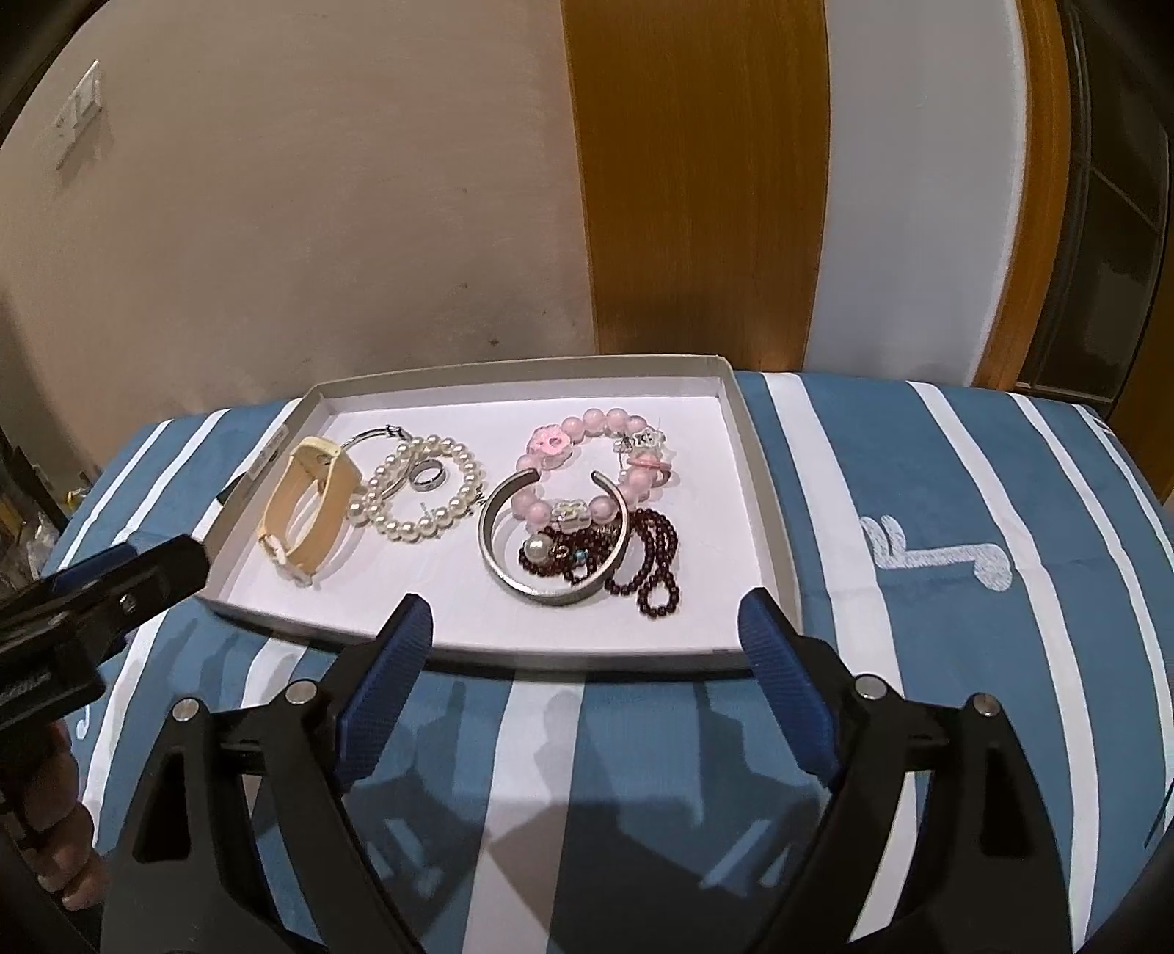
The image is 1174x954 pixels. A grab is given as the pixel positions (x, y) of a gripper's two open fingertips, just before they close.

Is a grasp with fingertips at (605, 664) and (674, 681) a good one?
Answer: No

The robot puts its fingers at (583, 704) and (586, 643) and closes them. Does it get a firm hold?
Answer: Yes

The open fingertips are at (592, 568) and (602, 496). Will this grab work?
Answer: No

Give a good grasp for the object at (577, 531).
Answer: [[585, 616], [607, 463]]

